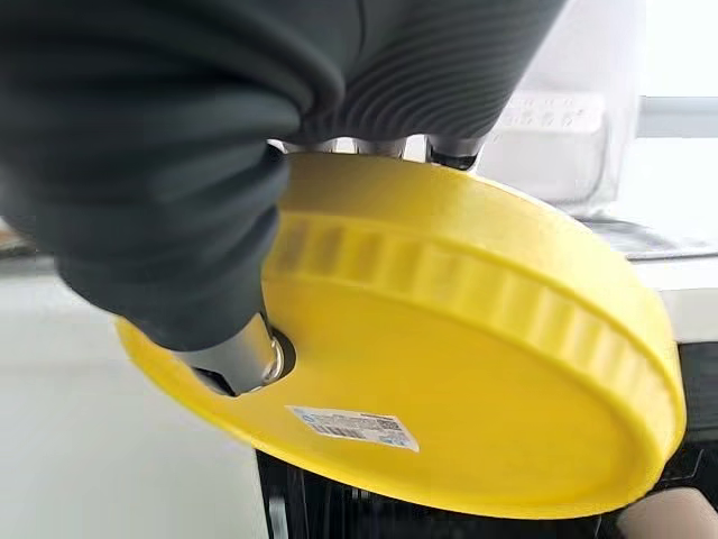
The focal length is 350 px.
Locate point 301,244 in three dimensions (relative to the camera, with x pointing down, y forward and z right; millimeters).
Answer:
(-11, 87, -10)

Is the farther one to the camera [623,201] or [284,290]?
[623,201]

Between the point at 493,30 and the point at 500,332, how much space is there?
5.9 centimetres

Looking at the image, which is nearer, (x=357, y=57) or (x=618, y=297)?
(x=357, y=57)

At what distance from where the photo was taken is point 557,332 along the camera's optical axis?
8.2 centimetres

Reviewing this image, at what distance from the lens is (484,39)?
65 mm

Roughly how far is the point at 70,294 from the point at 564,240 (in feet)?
0.944

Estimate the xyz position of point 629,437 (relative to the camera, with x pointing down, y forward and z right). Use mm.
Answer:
(45, 107, 87)

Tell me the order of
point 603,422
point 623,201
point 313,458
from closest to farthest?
point 603,422 → point 313,458 → point 623,201

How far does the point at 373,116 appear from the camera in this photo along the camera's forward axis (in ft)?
0.298

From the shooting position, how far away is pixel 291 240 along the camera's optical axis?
3.46 inches

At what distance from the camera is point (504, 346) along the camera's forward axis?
0.277ft

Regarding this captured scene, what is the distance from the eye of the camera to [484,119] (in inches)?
3.87

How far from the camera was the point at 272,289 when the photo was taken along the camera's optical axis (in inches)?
3.78

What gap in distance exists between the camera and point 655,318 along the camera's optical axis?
100 millimetres

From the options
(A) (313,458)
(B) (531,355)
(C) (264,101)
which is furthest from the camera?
(A) (313,458)

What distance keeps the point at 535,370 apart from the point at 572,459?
3.10 inches

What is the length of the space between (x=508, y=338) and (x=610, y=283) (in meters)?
0.036

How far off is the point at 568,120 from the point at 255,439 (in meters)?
0.830

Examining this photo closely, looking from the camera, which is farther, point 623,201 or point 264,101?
point 623,201

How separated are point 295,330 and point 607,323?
86 mm

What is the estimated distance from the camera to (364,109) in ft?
0.287

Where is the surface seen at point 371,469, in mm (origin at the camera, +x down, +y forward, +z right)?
(111, 218, 18)
